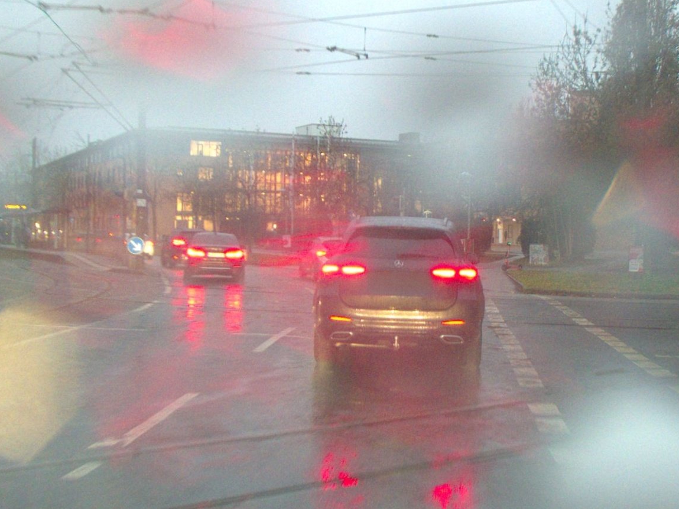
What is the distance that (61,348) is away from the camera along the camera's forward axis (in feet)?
114

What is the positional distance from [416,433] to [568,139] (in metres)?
22.7

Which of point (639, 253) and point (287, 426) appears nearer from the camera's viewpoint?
point (287, 426)

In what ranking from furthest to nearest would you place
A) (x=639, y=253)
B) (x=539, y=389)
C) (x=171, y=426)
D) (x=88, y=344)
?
(x=88, y=344), (x=639, y=253), (x=539, y=389), (x=171, y=426)

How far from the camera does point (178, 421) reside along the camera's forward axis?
24.9ft

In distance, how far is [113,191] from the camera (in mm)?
35133

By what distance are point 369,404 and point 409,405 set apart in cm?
41

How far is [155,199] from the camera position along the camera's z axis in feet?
116

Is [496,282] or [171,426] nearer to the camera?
[171,426]

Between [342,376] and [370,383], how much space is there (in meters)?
0.29

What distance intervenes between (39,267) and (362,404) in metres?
27.2

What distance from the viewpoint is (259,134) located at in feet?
218

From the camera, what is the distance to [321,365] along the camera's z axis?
9.58 metres

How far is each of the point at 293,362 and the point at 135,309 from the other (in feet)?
87.7

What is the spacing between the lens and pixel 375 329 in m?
9.55

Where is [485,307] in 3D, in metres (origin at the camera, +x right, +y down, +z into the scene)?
(1.46, 0.50, 9.48)

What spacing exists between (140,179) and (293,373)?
27.0 metres

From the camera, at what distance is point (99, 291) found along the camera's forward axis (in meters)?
35.1

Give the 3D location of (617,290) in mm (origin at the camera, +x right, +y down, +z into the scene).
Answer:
(7755, 979, 26219)

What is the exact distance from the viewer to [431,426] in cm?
945

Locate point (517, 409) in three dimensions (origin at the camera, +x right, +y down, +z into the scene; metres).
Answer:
(1.76, 1.46, 9.38)

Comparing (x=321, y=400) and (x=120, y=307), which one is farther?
(x=120, y=307)

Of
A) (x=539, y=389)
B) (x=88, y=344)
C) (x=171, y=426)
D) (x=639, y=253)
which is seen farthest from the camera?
(x=88, y=344)
